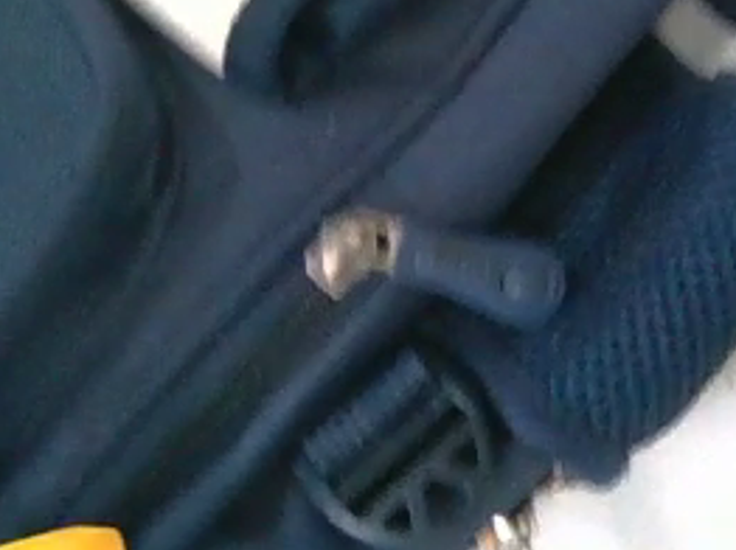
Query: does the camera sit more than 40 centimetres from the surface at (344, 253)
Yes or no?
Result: No.
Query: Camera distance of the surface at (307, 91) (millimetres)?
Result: Approximately 203 millimetres.
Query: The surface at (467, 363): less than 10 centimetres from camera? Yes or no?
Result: No.
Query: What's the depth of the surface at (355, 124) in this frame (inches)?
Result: Approximately 7.9 inches.
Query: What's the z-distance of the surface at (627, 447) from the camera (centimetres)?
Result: Approximately 18.6 centimetres.
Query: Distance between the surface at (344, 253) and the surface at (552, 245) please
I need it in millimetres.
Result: Approximately 37 millimetres.
